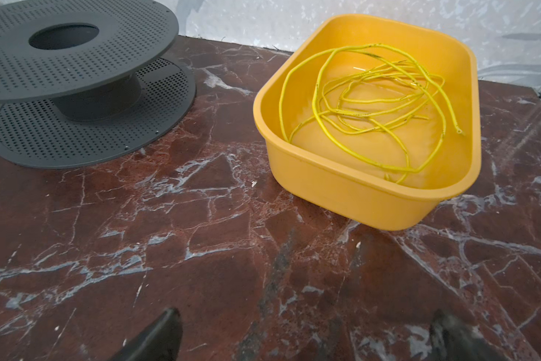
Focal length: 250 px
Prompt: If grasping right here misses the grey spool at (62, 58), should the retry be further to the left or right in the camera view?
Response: left

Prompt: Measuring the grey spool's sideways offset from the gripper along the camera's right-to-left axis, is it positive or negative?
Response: positive

